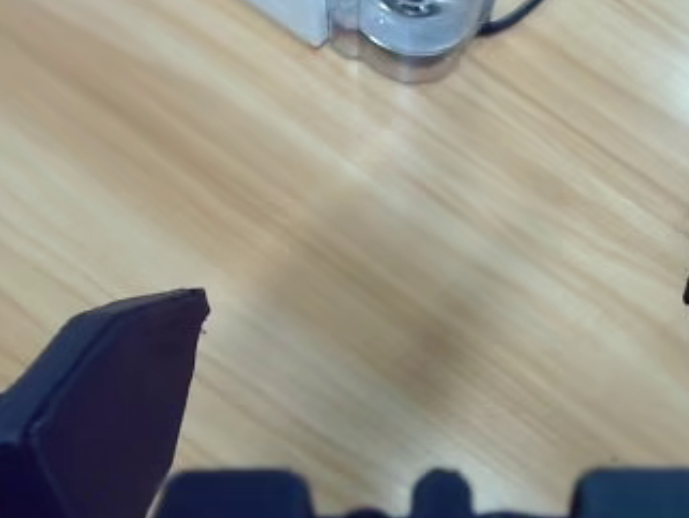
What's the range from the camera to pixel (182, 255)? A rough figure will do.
34 cm
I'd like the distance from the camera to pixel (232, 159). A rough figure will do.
36 cm
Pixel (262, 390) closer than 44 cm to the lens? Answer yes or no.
yes
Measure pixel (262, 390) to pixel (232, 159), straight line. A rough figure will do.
12 cm
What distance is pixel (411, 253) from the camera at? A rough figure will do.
34 cm
